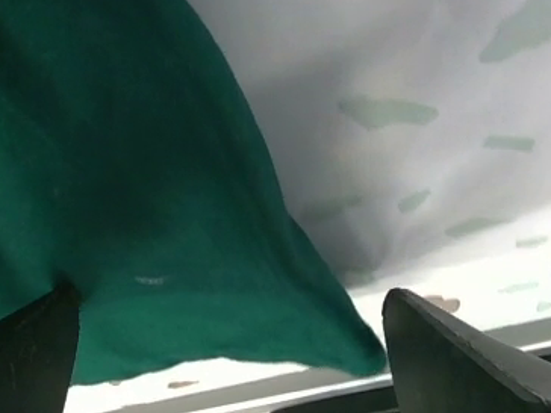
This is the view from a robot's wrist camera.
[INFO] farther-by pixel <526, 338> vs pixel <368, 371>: 3.0 cm
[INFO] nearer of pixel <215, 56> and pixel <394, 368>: pixel <215, 56>
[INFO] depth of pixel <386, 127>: 11.4 cm
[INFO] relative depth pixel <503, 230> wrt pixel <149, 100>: 5.0 cm
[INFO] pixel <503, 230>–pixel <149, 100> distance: 9.4 cm
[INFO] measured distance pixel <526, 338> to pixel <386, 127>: 13.0 cm
